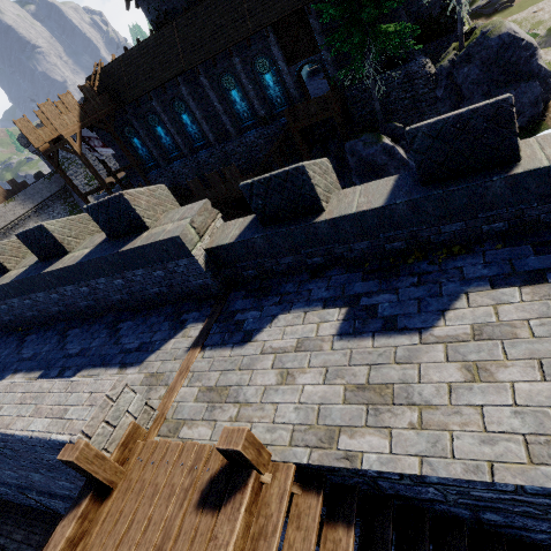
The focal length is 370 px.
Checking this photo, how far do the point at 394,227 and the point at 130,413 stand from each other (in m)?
5.00

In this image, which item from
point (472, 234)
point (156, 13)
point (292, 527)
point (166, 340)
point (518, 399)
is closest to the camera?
point (518, 399)

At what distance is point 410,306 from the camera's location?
5.41 meters

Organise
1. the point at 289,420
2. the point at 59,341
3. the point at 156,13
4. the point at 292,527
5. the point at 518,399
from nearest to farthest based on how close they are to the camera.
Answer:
the point at 518,399 < the point at 292,527 < the point at 289,420 < the point at 59,341 < the point at 156,13

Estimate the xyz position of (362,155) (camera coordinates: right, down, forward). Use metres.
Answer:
(5.38, -7.47, 22.05)

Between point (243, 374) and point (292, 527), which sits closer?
point (292, 527)

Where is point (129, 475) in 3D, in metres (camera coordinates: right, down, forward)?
(-1.98, 2.69, 5.33)

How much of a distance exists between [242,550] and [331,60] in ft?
83.7

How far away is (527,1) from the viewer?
150 feet

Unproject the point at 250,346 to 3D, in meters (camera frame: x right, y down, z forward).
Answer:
(-0.41, 1.17, 6.39)

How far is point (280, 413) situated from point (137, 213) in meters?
5.26

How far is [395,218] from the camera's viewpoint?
5.85m

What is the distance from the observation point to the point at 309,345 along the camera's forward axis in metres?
5.80

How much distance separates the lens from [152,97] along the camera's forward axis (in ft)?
92.8

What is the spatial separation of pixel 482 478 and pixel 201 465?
3.19 metres

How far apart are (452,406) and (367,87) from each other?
24.1 metres

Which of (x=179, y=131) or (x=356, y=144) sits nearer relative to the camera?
(x=356, y=144)

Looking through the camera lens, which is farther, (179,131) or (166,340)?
(179,131)

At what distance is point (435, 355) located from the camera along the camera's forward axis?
15.3 ft

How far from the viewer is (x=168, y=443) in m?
5.45

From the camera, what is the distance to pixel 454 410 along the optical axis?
161 inches

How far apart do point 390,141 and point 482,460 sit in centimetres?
2092

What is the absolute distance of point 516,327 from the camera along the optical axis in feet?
14.5
